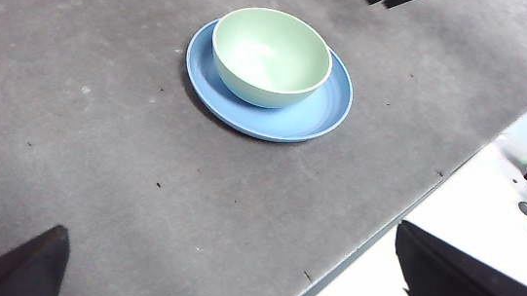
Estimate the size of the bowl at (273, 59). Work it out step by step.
Physical size ≈ 13.6 cm
Opposite edges: (214, 57), (331, 57)
Apparent size = 331 - 214 = 117 px
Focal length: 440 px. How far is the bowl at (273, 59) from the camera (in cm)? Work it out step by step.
Distance = focal length × physical size / apparent size = 440 × 13.6 / 117 = 51.1 cm
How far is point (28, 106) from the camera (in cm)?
43.7
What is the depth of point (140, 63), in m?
0.509
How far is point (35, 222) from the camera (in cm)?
36.8
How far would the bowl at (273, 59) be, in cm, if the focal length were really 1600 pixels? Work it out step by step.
Distance = focal length × physical size / apparent size = 1600 × 13.6 / 117 = 186.0 cm
